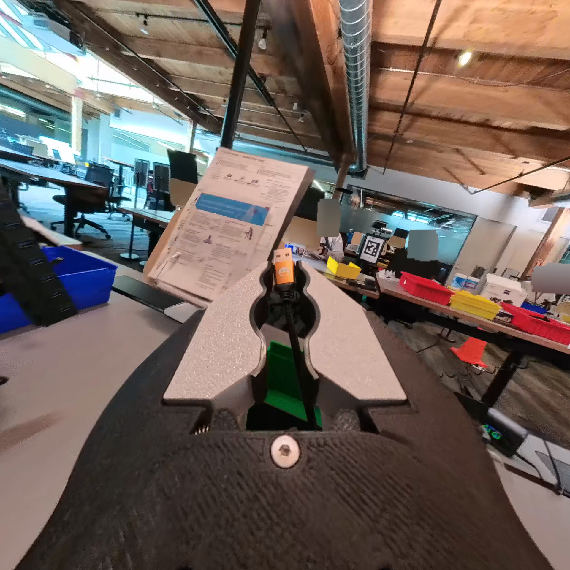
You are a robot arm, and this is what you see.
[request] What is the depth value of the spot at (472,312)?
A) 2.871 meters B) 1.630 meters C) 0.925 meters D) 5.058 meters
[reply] B
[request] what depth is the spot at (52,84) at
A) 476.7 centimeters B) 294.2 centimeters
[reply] A
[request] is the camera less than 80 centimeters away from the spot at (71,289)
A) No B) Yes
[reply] B
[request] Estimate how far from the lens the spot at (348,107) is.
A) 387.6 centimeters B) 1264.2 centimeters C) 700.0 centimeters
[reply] A
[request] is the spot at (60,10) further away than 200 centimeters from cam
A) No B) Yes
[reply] B
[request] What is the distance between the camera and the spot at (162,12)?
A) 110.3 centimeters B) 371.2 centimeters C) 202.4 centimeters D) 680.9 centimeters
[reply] B
